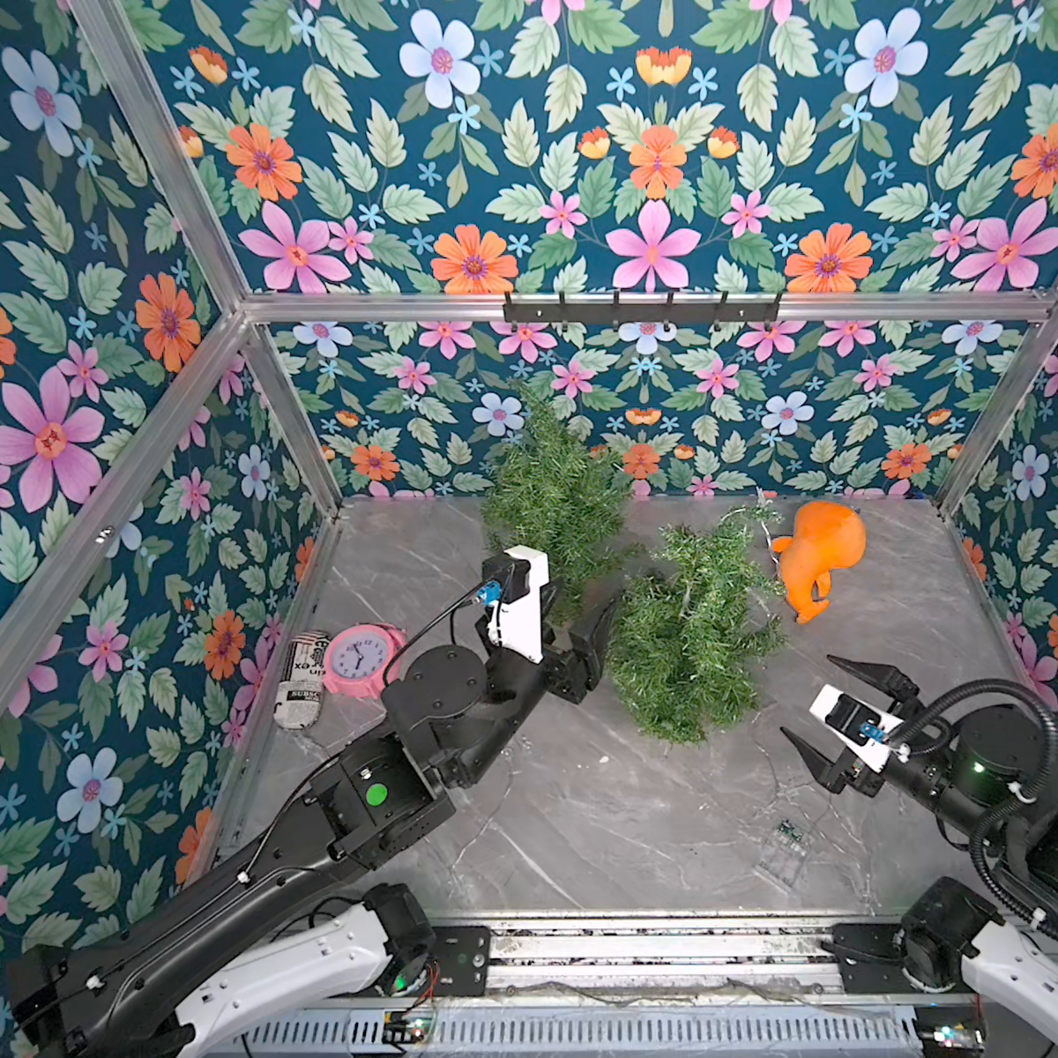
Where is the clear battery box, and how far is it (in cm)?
(302, 675), 96.2 cm
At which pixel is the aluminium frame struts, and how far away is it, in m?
(2, 661), 0.566 m
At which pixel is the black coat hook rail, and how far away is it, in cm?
(563, 314), 93.7 cm
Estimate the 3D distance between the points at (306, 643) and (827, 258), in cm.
95.5
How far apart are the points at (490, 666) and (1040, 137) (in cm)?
91.5
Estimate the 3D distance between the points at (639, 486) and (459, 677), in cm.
84.4
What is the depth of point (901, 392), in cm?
109.2
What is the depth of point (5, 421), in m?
0.61
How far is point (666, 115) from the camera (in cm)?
76.9
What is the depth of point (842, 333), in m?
1.01
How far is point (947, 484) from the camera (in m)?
1.22
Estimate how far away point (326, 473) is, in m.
1.21
